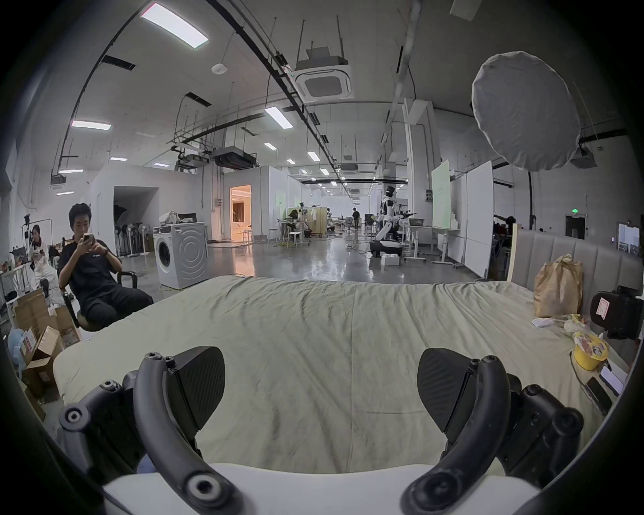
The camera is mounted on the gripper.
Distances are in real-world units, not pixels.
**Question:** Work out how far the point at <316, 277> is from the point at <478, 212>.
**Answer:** 2.83 metres

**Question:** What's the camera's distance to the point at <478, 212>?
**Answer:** 2.33 metres

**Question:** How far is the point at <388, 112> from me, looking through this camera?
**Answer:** 4.81 metres

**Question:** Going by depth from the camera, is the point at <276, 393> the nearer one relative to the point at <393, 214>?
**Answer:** Yes

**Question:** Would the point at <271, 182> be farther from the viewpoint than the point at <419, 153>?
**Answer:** Yes

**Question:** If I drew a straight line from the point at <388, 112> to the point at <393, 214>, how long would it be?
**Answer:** 4.04 metres

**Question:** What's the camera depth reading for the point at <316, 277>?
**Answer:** 2.92 metres

